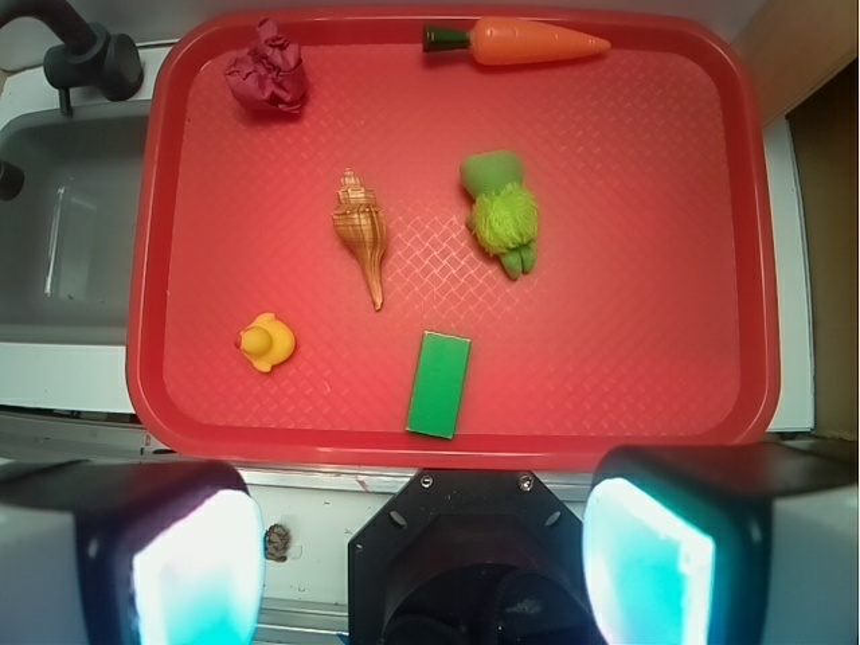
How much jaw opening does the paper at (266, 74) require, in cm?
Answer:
4.8 cm
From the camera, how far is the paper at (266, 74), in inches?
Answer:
11.0 in
